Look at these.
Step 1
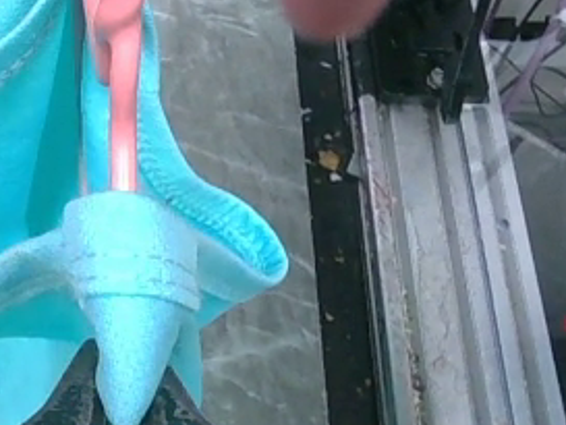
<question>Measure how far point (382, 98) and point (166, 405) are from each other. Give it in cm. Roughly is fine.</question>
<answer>44cm</answer>
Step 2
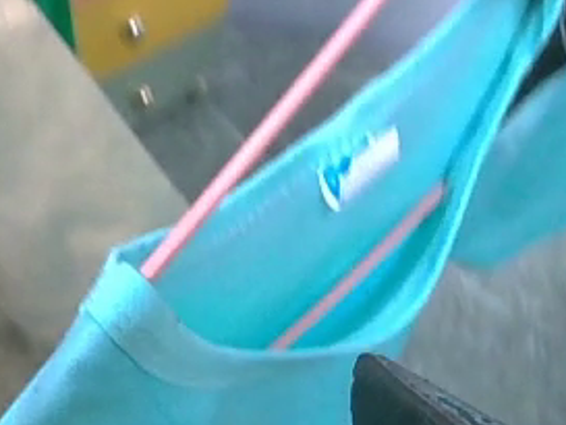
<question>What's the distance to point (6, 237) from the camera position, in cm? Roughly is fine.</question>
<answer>39cm</answer>
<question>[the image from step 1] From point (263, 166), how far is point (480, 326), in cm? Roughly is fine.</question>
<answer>15cm</answer>
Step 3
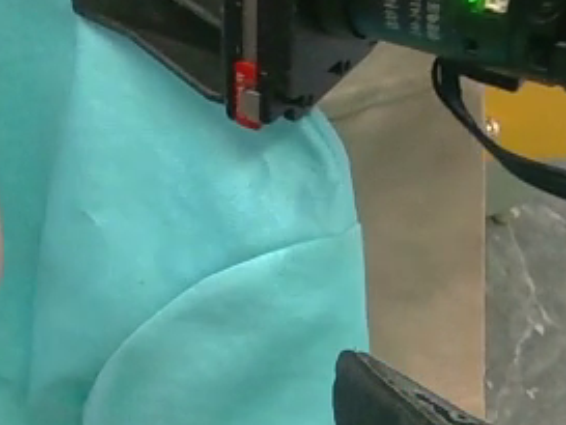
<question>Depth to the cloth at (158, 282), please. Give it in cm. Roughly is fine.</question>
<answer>29cm</answer>
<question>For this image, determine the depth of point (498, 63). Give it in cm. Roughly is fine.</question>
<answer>19cm</answer>
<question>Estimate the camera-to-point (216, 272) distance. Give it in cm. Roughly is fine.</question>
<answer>27cm</answer>
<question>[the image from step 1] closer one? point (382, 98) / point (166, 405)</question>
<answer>point (166, 405)</answer>
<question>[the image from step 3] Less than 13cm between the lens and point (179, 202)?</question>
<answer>no</answer>
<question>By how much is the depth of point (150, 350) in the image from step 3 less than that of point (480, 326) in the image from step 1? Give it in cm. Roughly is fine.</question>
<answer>16cm</answer>
